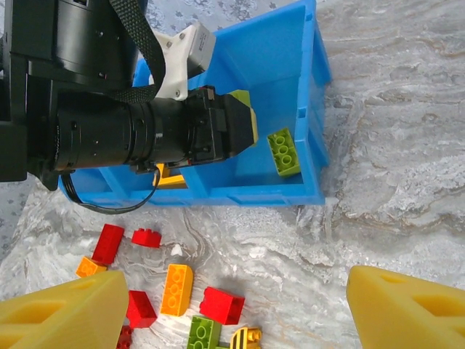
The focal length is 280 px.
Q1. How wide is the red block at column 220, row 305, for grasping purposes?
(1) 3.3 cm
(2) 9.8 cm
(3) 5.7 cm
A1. (1) 3.3 cm

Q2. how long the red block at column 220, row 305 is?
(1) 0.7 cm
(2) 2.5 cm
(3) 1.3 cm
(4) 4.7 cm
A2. (4) 4.7 cm

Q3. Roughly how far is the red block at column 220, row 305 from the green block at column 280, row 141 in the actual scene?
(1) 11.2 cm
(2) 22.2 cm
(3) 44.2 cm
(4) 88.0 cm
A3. (2) 22.2 cm

